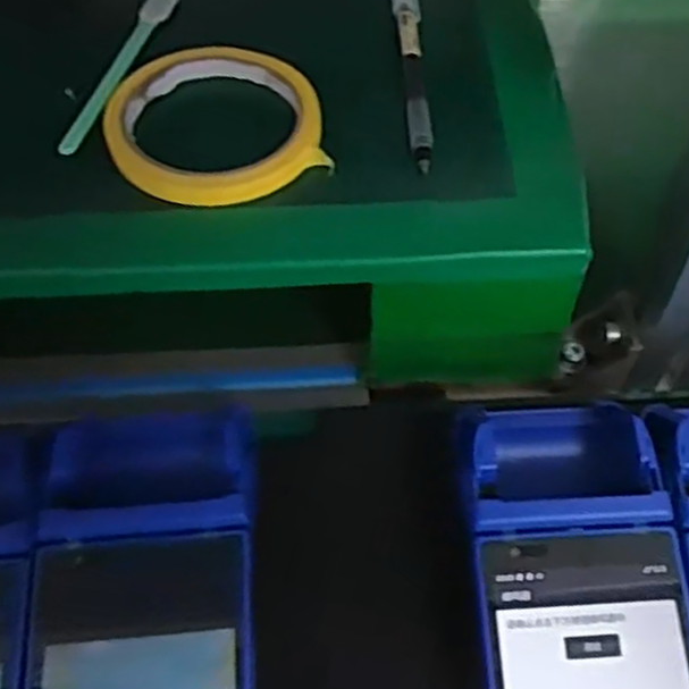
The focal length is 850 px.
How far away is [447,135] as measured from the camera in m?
0.372

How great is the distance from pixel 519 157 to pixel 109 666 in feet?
0.860

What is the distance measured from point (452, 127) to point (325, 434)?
0.152 m

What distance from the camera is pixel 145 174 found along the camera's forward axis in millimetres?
349

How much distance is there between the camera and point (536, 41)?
0.410m

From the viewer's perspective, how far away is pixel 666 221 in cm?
35.5

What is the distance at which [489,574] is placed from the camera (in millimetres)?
317

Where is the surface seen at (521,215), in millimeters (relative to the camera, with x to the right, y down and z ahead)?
(75, -55, 354)

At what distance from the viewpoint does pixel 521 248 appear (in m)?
0.347

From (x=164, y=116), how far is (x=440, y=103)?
4.90 inches

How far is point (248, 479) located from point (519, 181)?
17.0 centimetres

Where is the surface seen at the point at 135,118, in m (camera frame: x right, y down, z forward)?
(-0.090, -0.098, 0.375)

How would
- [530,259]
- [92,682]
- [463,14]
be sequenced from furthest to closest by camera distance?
[463,14] > [530,259] > [92,682]

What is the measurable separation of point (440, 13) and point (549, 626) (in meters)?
0.289

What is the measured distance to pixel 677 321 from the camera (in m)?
0.371

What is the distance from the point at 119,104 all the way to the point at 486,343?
0.633 feet

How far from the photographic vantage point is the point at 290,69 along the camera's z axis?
0.380 m

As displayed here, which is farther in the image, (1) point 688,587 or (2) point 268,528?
(2) point 268,528

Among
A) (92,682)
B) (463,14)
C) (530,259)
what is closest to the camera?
(92,682)

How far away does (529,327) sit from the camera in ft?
1.254

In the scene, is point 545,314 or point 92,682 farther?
point 545,314

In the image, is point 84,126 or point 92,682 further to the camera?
point 84,126

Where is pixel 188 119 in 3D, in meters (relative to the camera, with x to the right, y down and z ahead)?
(-0.070, -0.102, 0.389)
